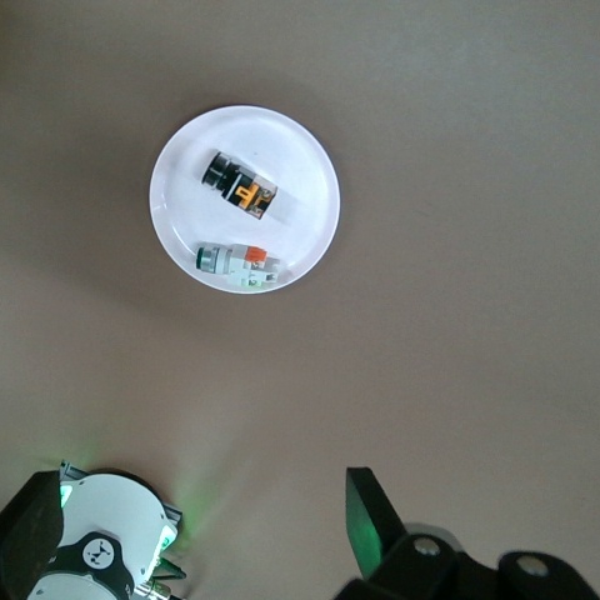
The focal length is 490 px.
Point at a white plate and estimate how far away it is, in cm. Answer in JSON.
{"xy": [191, 215], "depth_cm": 49.4}
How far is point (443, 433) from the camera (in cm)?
57.4
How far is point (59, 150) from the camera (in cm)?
48.4
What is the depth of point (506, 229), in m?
0.459
